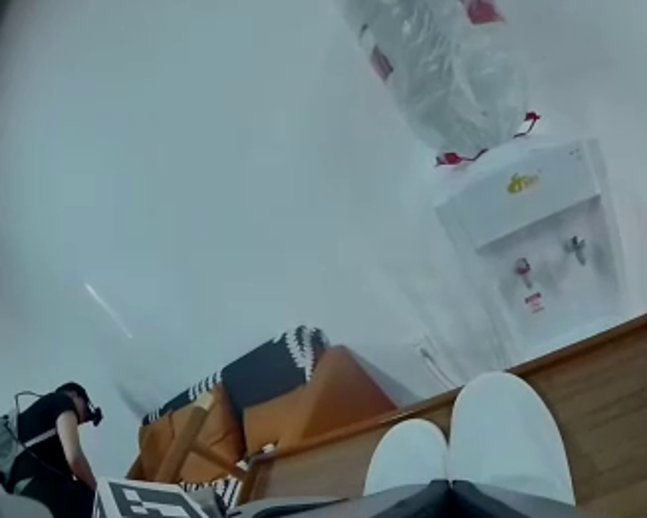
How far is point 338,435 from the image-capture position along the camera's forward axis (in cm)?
38.0

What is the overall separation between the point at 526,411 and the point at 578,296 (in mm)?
410

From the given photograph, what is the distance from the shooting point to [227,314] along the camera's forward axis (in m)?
1.177

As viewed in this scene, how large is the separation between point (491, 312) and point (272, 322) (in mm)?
797

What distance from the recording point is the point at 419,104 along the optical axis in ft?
1.654

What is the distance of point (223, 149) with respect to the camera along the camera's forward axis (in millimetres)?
935

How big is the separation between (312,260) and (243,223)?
0.812 feet

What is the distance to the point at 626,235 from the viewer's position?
56.0 cm

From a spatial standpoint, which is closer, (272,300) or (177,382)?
(272,300)

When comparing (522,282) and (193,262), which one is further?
(193,262)

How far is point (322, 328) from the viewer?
3.442 feet

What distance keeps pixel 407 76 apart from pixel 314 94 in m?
0.350

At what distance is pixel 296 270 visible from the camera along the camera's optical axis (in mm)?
994

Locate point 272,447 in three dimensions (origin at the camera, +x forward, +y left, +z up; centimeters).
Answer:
(97.9, 22.4, -64.2)

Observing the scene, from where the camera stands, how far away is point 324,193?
0.867 meters

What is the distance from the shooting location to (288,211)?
0.928 m

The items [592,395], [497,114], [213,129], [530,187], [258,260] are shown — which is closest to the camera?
[592,395]

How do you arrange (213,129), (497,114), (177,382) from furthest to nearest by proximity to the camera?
(177,382)
(213,129)
(497,114)

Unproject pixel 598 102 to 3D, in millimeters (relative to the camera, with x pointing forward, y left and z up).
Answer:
(509, -597, 438)

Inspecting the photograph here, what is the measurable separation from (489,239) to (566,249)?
15.4 centimetres

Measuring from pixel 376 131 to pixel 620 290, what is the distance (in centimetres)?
67.8

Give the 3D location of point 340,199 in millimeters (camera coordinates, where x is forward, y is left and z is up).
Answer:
(855, -42, 162)

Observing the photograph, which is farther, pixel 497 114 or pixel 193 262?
pixel 193 262
